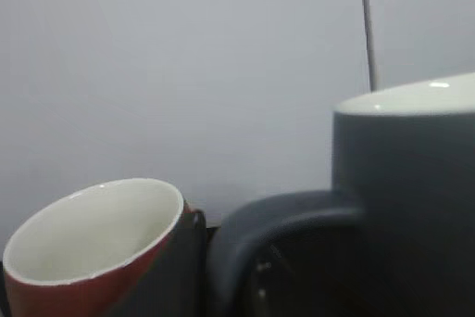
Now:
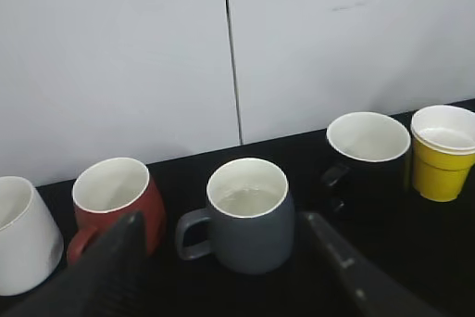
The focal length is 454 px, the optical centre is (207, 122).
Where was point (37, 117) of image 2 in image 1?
[22, 125]
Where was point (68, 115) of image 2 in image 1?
[72, 124]
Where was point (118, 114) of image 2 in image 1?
[156, 127]
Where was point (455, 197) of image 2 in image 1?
out of view
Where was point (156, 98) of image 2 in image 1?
[223, 98]
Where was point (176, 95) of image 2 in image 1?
[258, 94]
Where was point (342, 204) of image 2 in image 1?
out of view
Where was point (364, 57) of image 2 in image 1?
out of view
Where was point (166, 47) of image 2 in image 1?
out of view
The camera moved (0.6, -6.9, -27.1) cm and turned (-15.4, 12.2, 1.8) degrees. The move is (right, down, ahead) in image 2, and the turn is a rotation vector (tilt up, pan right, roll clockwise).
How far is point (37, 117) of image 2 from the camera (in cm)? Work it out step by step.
Match in image 1: (22, 125)
Lens distortion: small
With the camera's turn undone = (22, 125) rotated by (15.4, -12.2, -1.8) degrees = (-116, 1)
Disparity in x = -116 - 37 = -153 px
Pixels from centre = -116 - 207 = -323 px
Depth = (focal length * move right - pixels from centre * move ahead) / disparity = (454 * 0.6 - (-323) * (-27.1)) / (-153) = (272.4 - 8753.3) / (-153) = -8480.9 / (-153) = 55.4 cm
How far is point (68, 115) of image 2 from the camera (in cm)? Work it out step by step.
Match in image 1: (72, 124)
Lens distortion: small
With the camera's turn undone = (72, 124) rotated by (15.4, -12.2, -1.8) degrees = (-52, -1)
Disparity in x = -52 - 68 = -120 px
Pixels from centre = -52 - 207 = -259 px
Depth = (focal length * move right - pixels from centre * move ahead) / disparity = (454 * 0.6 - (-259) * (-27.1)) / (-120) = (272.4 - 7018.9) / (-120) = -6746.5 / (-120) = 56.2 cm
